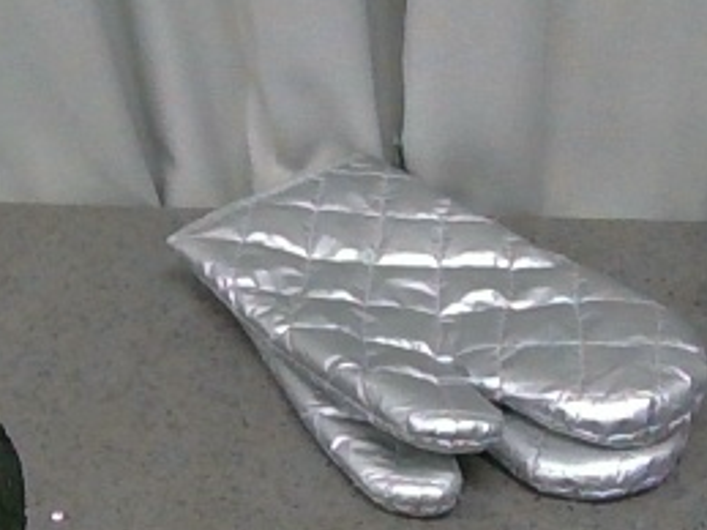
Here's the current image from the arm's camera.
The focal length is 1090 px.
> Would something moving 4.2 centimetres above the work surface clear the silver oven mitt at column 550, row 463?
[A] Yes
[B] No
A
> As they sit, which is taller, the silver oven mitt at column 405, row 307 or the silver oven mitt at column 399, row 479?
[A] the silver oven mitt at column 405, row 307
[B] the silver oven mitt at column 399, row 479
A
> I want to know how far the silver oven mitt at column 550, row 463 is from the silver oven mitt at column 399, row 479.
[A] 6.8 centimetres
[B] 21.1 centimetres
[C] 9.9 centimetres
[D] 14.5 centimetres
A
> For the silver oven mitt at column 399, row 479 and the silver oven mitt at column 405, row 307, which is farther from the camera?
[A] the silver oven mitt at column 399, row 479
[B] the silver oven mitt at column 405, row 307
B
